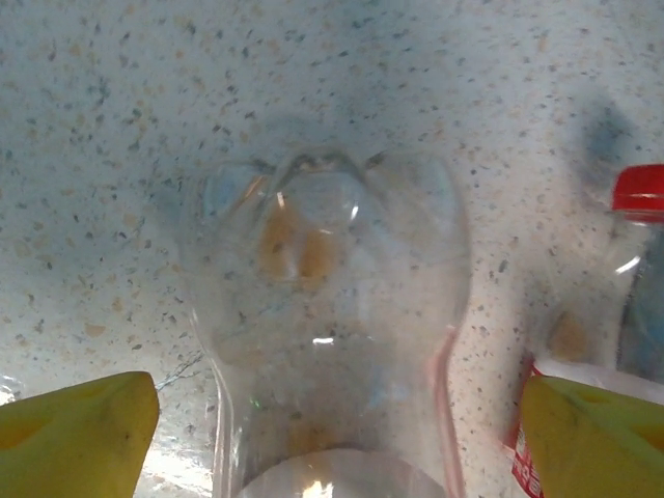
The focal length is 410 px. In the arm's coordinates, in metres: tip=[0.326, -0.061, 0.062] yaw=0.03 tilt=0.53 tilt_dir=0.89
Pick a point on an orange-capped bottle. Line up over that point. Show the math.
Orange-capped bottle: at (327, 270)
Going straight down, the gripper lands at: (287, 337)
Offset right in the image ~ 0.014 m
Offset up in the image ~ 0.024 m
Image right, in the arm's axes = (cos(yaw), sin(yaw)) = (cos(0.03), sin(0.03)) = (1.000, 0.030)
Image up, in the arm's axes = (-sin(yaw), cos(yaw)) = (-0.030, 1.000)
Move = offset right * image right + offset up * image up = 0.014 * (1.000, 0.030) + 0.024 * (-0.030, 1.000) = (0.013, 0.024) m
Goal = tip + move = (0.326, -0.061) + (0.013, 0.024) = (0.339, -0.037) m
Length of the move = sqrt(0.013**2 + 0.024**2) = 0.027 m
Lined up before the move (within 0.02 m)? 0.027 >= 0.02, so no
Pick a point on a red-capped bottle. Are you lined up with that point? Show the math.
Red-capped bottle: at (623, 301)
Going straight down, the gripper lands at: (287, 337)
Offset right in the image ~ 0.164 m
Offset up in the image ~ 0.001 m
Image right, in the arm's axes = (cos(yaw), sin(yaw)) = (cos(0.03), sin(0.03)) = (1.000, 0.030)
Image up, in the arm's axes = (-sin(yaw), cos(yaw)) = (-0.030, 1.000)
Move = offset right * image right + offset up * image up = 0.164 * (1.000, 0.030) + 0.001 * (-0.030, 1.000) = (0.164, 0.006) m
Goal = tip + move = (0.326, -0.061) + (0.164, 0.006) = (0.490, -0.055) m
Length of the move = sqrt(0.164**2 + 0.006**2) = 0.164 m
Lined up (within 0.02 m)? 0.164 >= 0.02, so no
